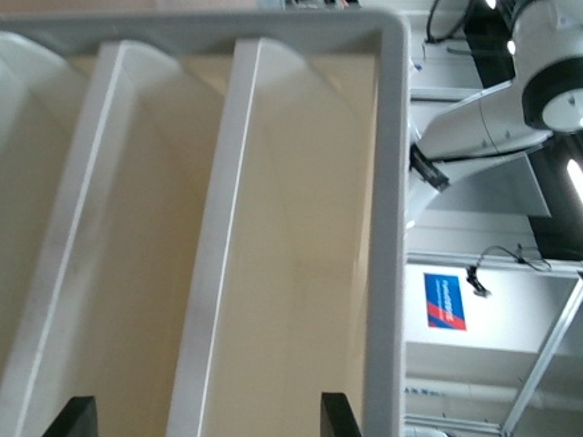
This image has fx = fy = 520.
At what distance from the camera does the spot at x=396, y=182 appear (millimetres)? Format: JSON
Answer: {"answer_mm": 197}
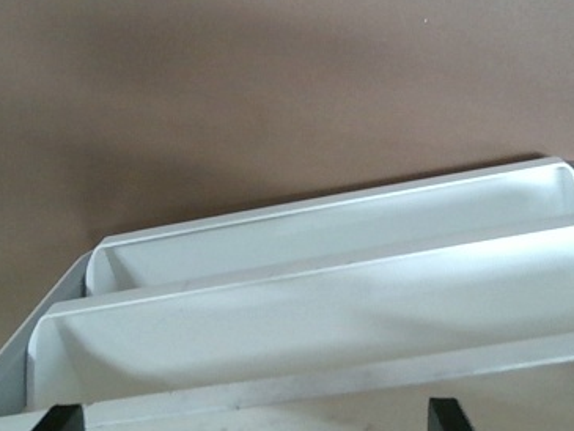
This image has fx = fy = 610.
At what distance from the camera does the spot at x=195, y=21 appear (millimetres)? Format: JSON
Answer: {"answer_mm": 297}
